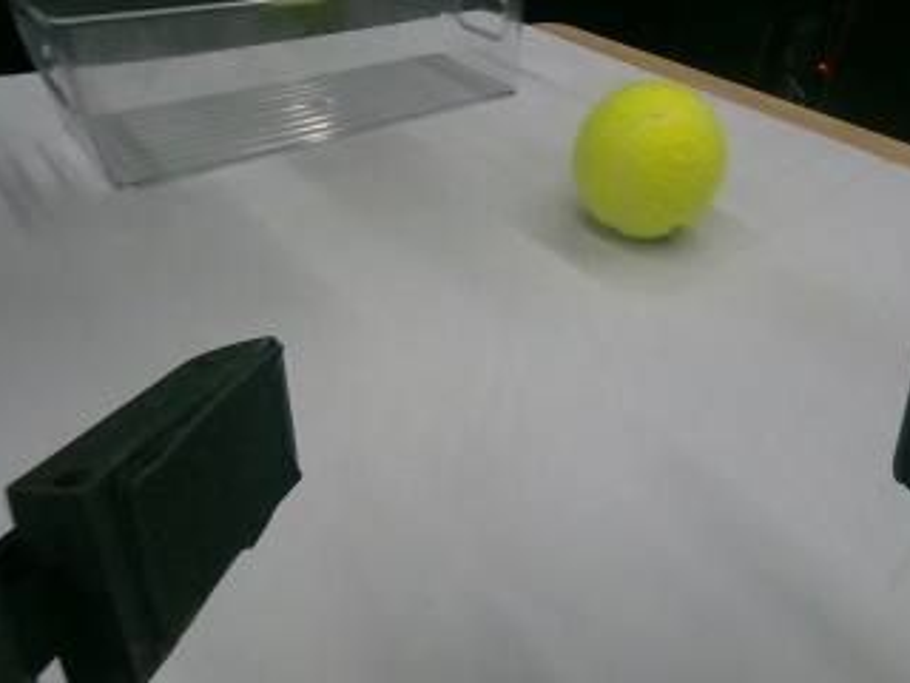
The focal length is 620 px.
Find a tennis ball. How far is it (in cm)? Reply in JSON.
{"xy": [649, 157], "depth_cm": 24.3}
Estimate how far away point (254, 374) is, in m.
0.078
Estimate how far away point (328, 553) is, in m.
0.157
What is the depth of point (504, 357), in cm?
21.7
